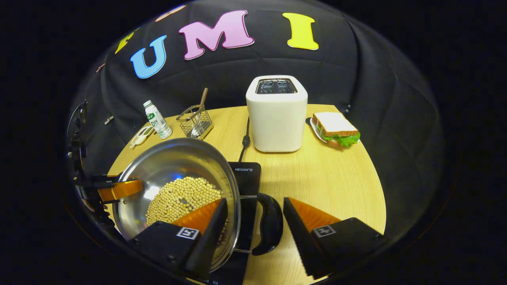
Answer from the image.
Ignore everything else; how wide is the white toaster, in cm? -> 11.1
